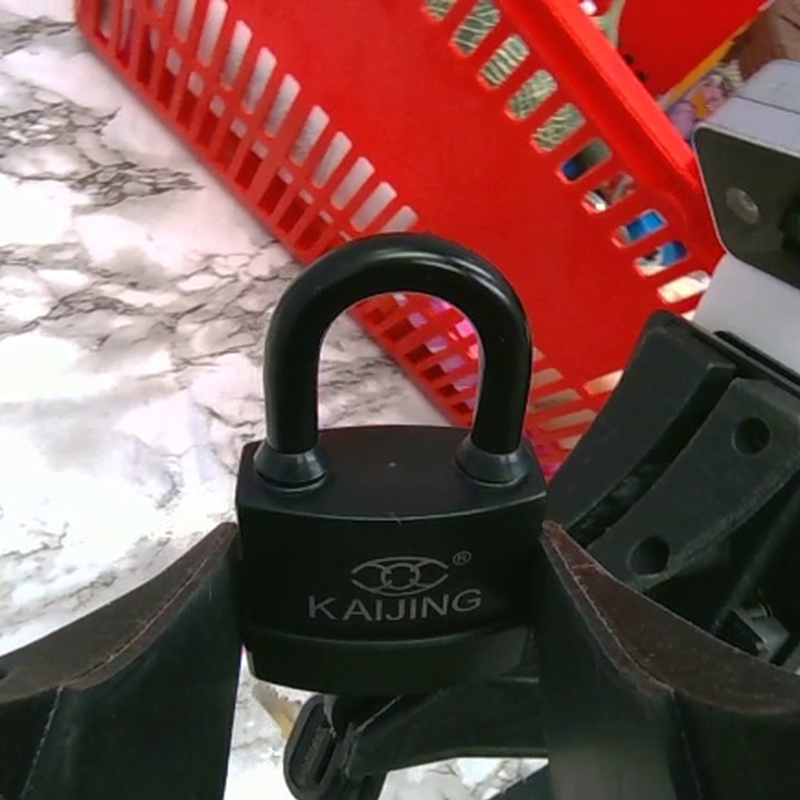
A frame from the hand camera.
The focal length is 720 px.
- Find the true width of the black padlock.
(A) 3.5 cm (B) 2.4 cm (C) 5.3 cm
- C
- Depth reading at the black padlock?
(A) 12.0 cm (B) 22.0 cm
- A
